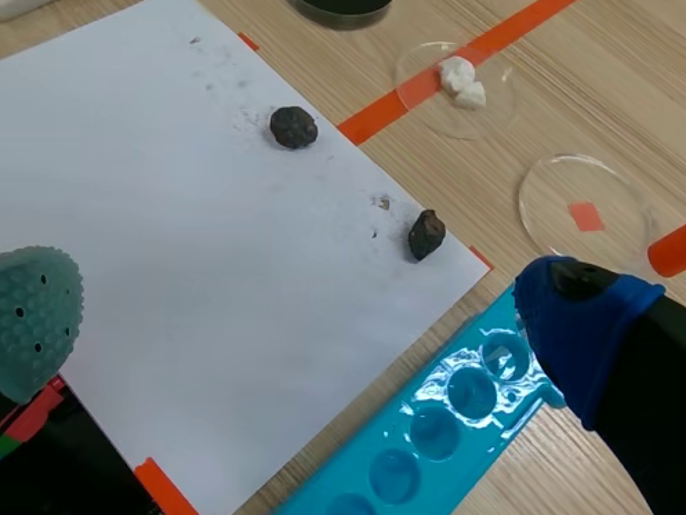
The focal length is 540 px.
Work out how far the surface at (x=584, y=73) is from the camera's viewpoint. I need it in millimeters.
Somewhere near 409 mm.
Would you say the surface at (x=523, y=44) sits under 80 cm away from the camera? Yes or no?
yes
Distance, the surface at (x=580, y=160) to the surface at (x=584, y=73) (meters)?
It comes to 0.089 m.
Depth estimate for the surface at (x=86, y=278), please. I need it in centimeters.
Somewhere near 28.0 cm.
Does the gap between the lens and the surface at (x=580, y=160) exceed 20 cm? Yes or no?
yes
